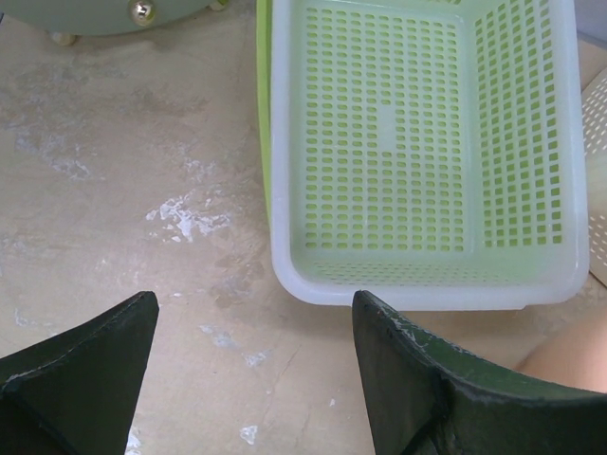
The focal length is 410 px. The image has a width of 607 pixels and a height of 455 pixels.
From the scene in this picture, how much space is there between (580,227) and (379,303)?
0.988 feet

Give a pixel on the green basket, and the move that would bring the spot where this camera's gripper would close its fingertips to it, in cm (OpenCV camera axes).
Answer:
(424, 142), offset (14.3, -11.5, 29.1)

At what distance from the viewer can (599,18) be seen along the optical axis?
0.511m

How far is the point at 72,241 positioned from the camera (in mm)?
363

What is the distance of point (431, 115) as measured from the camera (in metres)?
0.446

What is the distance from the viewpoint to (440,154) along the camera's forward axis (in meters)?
0.441

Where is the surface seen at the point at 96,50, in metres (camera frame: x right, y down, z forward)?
(-0.203, -0.173, 0.385)

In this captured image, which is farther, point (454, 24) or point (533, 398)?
point (454, 24)

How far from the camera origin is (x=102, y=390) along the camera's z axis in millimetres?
90

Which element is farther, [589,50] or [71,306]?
[589,50]

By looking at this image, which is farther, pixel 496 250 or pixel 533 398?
pixel 496 250

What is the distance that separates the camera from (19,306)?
0.347 metres

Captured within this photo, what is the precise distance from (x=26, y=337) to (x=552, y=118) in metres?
0.506

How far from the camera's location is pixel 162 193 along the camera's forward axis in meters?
0.385

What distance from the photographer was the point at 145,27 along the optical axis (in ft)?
1.290

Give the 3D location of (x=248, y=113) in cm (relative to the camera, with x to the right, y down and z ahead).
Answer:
(-5.6, -11.6, 41.2)

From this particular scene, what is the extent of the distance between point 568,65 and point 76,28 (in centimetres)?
43.0

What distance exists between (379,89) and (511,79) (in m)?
0.126
